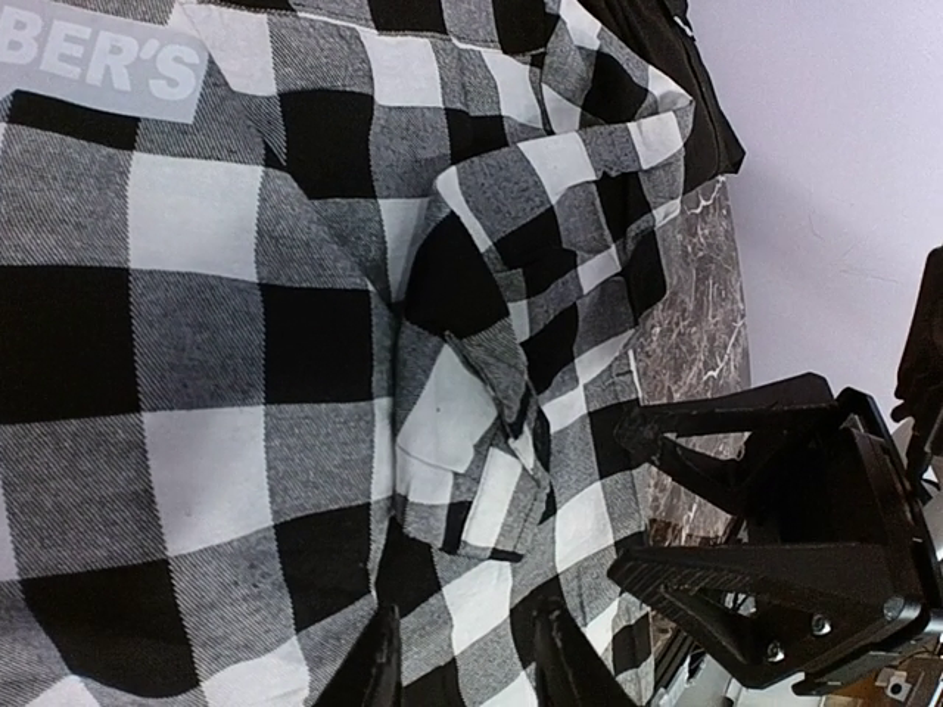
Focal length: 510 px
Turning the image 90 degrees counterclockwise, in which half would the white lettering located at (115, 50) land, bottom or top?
Bottom.
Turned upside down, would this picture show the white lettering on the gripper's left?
No.
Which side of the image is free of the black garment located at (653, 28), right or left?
Left.
